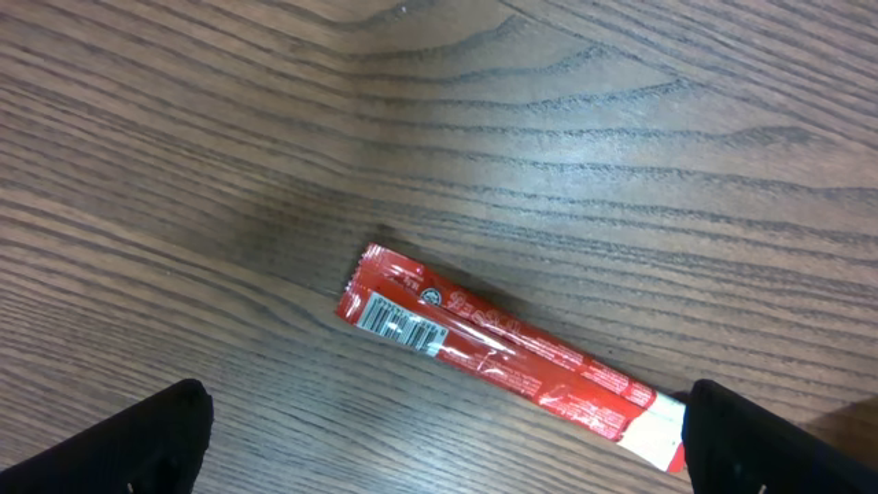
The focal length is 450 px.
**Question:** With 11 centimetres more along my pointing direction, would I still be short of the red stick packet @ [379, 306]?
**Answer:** no

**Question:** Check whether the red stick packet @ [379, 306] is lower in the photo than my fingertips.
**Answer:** no

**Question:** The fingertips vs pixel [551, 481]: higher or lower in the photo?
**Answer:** higher

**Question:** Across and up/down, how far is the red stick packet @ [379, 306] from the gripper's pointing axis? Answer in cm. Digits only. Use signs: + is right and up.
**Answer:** (-2.2, -2.2)

